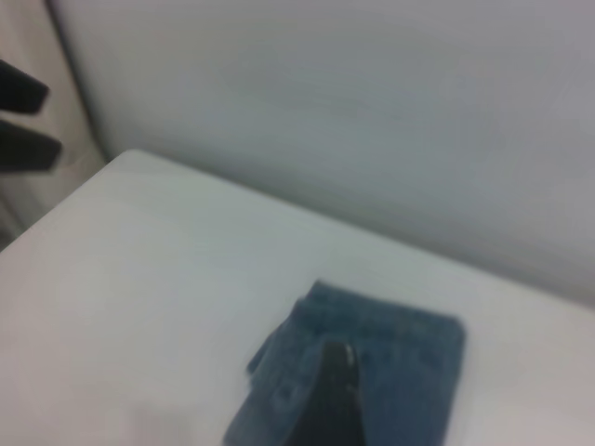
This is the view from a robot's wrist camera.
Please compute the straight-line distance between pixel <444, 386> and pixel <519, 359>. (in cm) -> around 11.2 cm
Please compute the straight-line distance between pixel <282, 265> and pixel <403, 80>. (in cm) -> around 32.9 cm
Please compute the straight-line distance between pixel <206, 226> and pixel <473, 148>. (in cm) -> around 43.4 cm
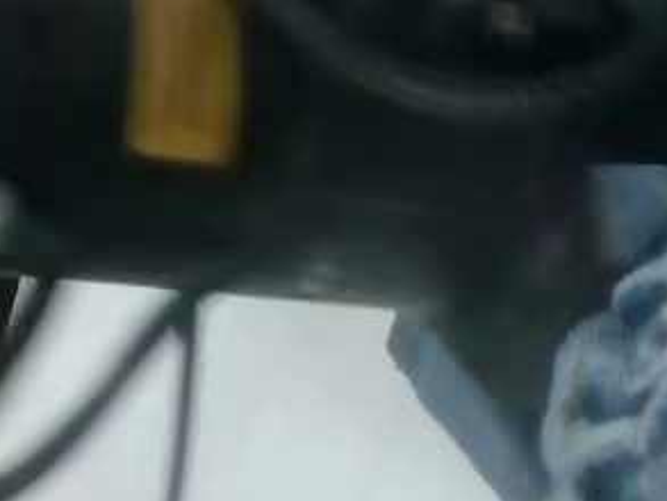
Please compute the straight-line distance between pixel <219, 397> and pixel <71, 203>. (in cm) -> around 33.2 cm
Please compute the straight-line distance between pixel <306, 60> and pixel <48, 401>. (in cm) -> around 50.6 cm
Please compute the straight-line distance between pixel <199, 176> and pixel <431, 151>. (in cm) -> around 4.5 cm
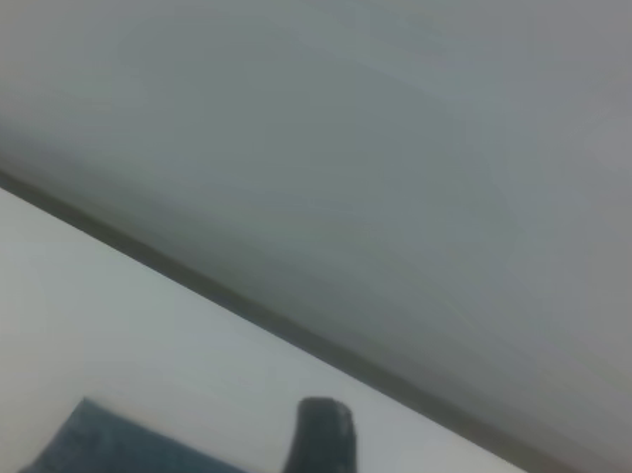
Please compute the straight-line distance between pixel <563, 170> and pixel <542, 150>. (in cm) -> around 1.9 cm
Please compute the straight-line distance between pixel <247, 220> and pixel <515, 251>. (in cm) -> around 23.7 cm
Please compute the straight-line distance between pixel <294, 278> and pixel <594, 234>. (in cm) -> around 28.6 cm
